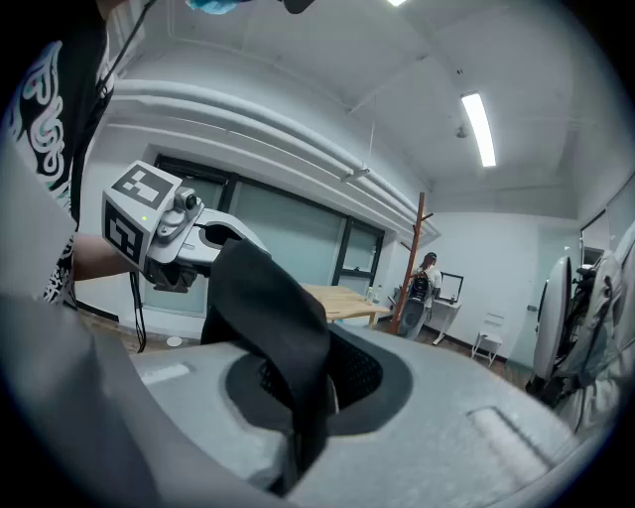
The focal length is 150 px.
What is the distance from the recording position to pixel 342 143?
5.556ft

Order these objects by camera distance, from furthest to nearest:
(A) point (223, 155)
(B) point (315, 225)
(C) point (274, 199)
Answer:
(B) point (315, 225) > (C) point (274, 199) > (A) point (223, 155)

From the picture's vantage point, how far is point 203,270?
0.146m

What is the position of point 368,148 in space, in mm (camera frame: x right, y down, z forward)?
(710, -1530, 1901)

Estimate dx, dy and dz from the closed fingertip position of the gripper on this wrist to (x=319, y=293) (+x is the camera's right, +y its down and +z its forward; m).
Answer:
(0.001, 0.386, 1.445)

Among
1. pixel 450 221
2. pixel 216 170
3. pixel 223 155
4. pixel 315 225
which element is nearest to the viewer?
pixel 223 155

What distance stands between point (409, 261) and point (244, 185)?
1832mm

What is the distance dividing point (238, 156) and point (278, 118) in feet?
2.005

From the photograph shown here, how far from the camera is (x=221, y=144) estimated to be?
1.070 metres

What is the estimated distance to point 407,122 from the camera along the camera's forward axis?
5.323ft

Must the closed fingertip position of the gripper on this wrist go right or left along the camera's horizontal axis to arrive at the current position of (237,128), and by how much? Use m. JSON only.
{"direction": "left", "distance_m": 0.627}

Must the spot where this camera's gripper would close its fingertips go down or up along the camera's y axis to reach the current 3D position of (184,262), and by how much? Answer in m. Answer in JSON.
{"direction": "up", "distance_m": 0.042}

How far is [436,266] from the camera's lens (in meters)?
2.695

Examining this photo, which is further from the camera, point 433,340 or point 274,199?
point 433,340

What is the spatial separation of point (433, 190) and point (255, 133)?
381.5 cm

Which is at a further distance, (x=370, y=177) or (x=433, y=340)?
(x=433, y=340)

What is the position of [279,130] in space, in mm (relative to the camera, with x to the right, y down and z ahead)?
(-302, -892, 903)

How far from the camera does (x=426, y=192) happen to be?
9.551 feet

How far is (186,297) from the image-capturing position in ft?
4.552

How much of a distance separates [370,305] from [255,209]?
1678 mm

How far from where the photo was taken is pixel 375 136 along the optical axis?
1.922 meters

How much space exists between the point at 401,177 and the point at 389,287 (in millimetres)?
2083

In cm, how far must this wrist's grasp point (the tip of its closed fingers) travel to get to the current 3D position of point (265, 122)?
127.6

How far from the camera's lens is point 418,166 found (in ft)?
8.345

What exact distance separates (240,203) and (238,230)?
67.34 inches

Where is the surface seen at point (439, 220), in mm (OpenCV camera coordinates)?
(2615, -686, 2769)

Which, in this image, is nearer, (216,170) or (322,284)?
(216,170)
